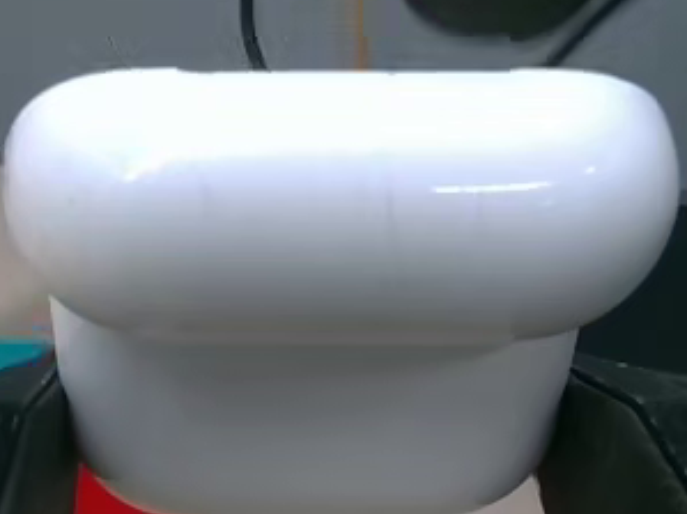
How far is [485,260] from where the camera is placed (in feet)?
0.23

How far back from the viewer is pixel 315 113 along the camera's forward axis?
70 millimetres

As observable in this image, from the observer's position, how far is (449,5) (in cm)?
31.4

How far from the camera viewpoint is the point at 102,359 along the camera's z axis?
0.08 metres

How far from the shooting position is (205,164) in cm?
6.6

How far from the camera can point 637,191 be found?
0.07 m

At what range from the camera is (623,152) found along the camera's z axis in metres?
0.07

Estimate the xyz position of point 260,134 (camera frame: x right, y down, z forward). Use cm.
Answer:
(-0.6, -0.9, 6.8)

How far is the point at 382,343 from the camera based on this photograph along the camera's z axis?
74 millimetres

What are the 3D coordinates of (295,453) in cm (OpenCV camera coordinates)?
(-0.5, 1.9, 8.4)

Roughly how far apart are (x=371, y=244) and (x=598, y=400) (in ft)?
0.10

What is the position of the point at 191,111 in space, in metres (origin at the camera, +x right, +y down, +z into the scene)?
(-0.012, -0.011, 0.069)

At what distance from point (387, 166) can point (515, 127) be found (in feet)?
0.03

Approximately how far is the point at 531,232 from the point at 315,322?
17mm

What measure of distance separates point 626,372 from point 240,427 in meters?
0.04

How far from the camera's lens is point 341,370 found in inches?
3.18
